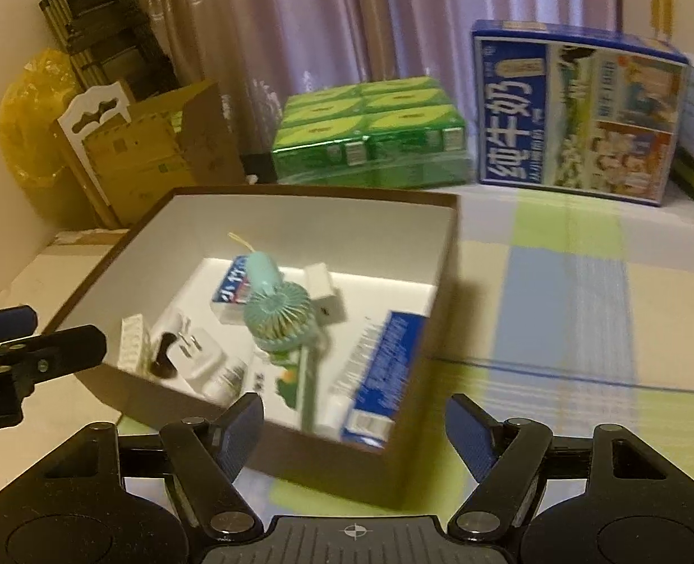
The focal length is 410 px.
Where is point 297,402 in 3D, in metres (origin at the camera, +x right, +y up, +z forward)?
(-0.042, -0.099, 0.337)

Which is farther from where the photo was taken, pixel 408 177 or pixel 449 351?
pixel 408 177

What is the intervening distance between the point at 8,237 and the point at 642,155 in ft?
6.002

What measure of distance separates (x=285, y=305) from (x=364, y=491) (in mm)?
177

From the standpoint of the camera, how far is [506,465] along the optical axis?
2.86 inches

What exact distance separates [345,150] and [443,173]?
0.463 ft

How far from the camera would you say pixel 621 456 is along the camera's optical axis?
70 mm

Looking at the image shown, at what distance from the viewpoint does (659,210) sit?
0.474 m

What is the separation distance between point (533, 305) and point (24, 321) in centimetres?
43.3

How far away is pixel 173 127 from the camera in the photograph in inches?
40.03

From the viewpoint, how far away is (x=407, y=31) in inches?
50.16

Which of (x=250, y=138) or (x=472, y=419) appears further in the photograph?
(x=250, y=138)

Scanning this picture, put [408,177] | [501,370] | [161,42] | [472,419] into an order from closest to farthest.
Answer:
[472,419], [501,370], [408,177], [161,42]

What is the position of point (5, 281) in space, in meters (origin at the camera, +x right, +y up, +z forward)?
(-1.300, 0.020, 1.212)

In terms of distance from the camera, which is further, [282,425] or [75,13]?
[75,13]

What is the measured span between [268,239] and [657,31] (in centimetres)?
103.6

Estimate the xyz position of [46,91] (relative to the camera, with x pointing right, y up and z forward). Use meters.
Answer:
(-1.017, 0.658, 1.049)

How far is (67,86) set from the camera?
3.642 ft

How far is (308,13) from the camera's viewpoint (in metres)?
1.348

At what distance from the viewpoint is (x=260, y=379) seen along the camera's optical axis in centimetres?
36.1

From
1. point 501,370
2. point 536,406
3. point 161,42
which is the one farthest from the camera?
point 161,42

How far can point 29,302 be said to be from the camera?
110.5 centimetres

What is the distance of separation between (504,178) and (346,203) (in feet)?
0.898
